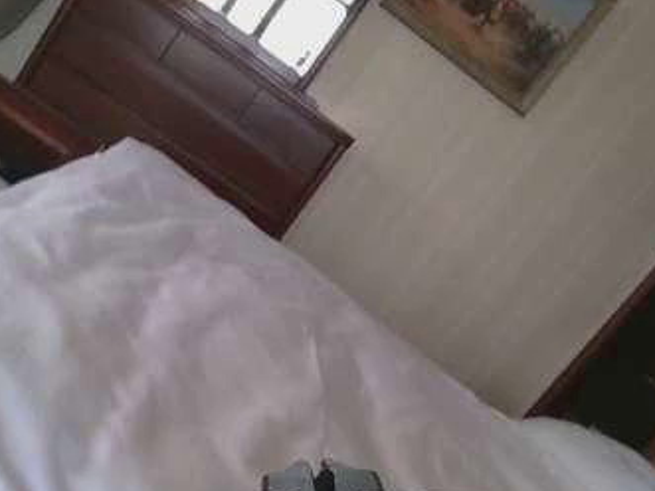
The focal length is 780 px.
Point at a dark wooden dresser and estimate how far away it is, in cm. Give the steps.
Pixel: (125, 62)
Edge pixels: (54, 20), (320, 182)
Apparent size = √((320 − 54)² + (182 − 20)²) = 311 px
Real size ≈ 113.2 cm
Depth = focal length × real size ÷ apparent size = 780 × 113.2 ÷ 311 = 283.9 cm
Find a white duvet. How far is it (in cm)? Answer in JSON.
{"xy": [82, 353], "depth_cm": 60.9}
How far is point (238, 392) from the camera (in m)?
0.75
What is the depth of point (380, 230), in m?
3.55
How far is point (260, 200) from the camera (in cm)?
301.7
